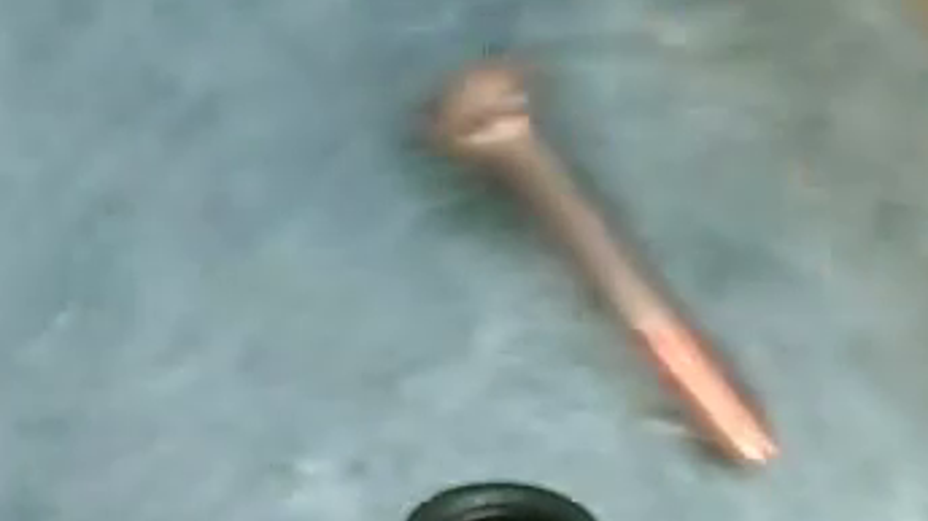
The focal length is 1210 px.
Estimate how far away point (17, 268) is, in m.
0.18
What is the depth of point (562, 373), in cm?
19.0
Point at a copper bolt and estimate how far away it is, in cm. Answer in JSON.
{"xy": [484, 112], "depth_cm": 17.4}
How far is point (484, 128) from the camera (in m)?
0.17
